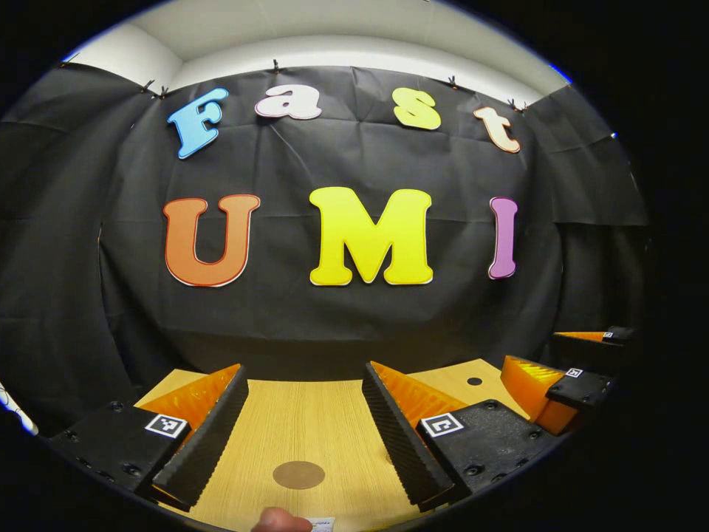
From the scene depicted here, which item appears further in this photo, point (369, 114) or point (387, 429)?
point (369, 114)

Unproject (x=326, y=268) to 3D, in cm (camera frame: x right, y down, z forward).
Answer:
(-6.7, 0.7, 56.0)

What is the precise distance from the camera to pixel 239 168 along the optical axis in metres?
0.525

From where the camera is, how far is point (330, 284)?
56.3 centimetres

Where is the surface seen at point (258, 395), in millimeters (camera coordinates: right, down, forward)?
(-217, 361, 458)

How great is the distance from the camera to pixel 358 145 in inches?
22.91

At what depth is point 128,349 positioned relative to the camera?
433 mm

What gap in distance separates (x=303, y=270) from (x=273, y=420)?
0.400 m

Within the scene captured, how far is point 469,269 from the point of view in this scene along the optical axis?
25.82 inches

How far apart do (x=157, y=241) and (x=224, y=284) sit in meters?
0.256

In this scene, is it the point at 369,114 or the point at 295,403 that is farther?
the point at 369,114

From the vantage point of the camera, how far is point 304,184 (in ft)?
1.811

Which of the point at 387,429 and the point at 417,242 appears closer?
the point at 387,429

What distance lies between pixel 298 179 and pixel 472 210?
1.718ft

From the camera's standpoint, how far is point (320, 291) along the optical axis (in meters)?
0.563

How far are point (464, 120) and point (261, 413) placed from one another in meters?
1.177

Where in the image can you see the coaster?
(298, 474)

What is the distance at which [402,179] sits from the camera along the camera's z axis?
0.606 m
